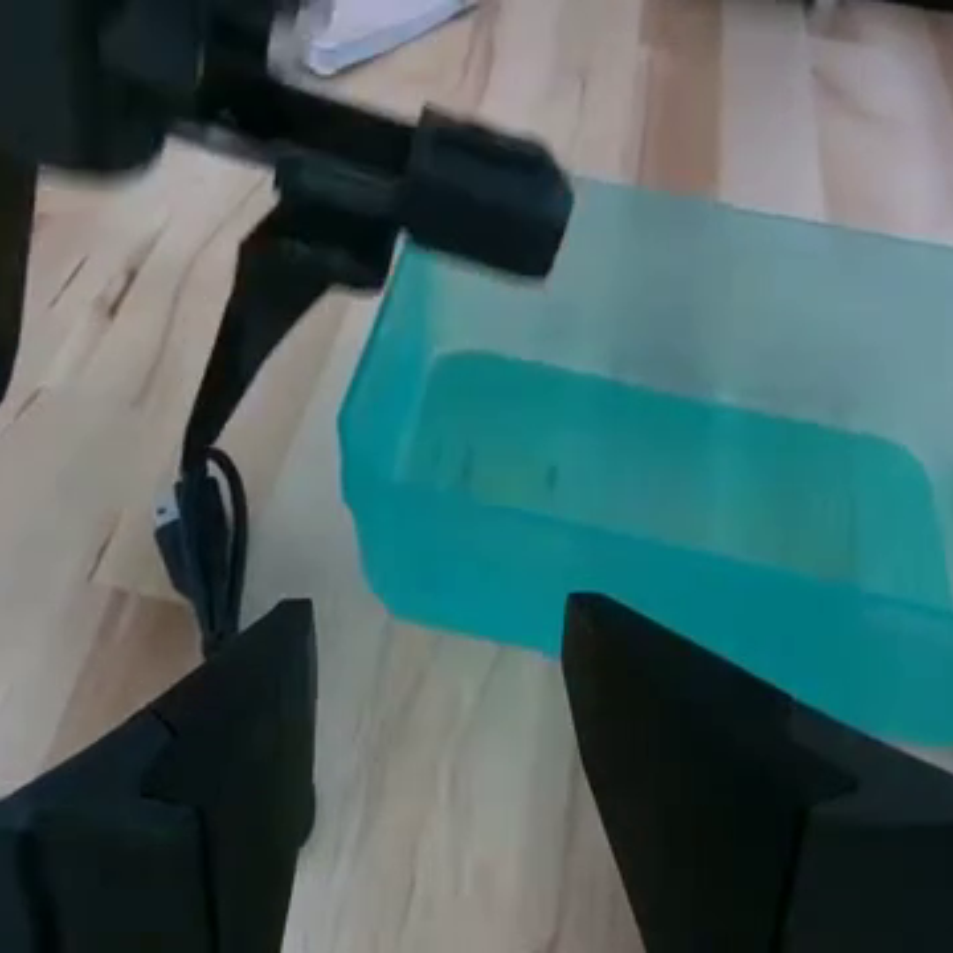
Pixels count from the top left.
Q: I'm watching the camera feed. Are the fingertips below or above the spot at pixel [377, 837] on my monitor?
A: Above.
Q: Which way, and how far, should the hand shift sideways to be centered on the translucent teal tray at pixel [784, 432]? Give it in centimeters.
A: Right by 13 cm.
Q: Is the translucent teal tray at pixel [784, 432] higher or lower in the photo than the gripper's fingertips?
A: Higher.
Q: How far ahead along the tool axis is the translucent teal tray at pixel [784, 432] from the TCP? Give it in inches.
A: Approx. 7 in.
